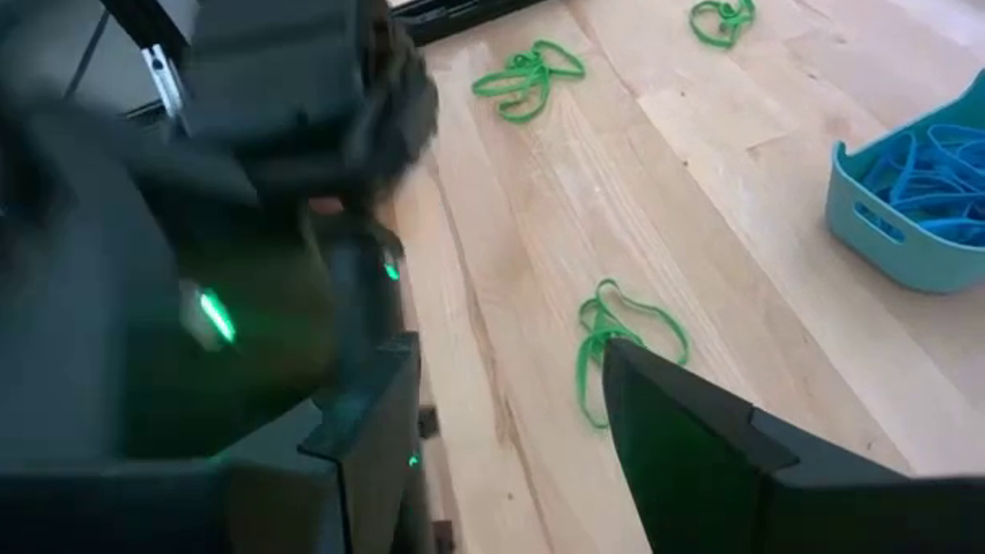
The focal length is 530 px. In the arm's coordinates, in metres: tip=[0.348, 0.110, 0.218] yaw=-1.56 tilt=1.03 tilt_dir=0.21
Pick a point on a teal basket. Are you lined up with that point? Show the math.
Teal basket: pixel (932, 264)
Where the gripper would land, going straight down: (620, 535)
Offset right in the picture: about 0.189 m
Offset up in the picture: about 0.119 m
Picture right, in the arm's axes = (cos(yaw), sin(yaw)) = (cos(-1.56), sin(-1.56)) = (0.011, -1.000)
Picture up, in the arm's axes = (-sin(yaw), cos(yaw)) = (1.000, 0.011)
Move = offset right * picture right + offset up * picture up = 0.189 * (0.011, -1.000) + 0.119 * (1.000, 0.011) = (0.121, -0.188) m
New position = tip + move = (0.348, 0.110) + (0.121, -0.188) = (0.469, -0.078) m
Distance to move = sqrt(0.121^2 + (-0.188)^2) = 0.224 m
Lined up (within 0.02 m)? 0.224 >= 0.02, so no
